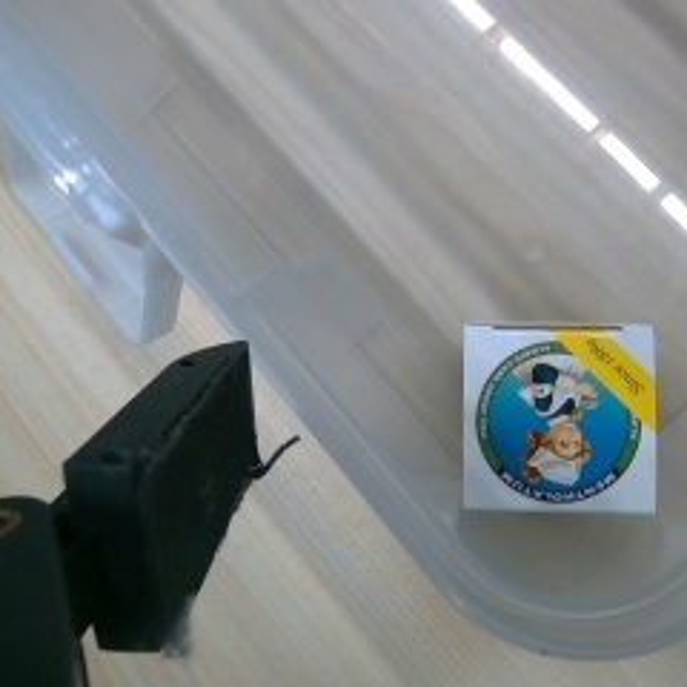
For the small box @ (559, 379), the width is 0.044 m.
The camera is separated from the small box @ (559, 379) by 0.147 m.
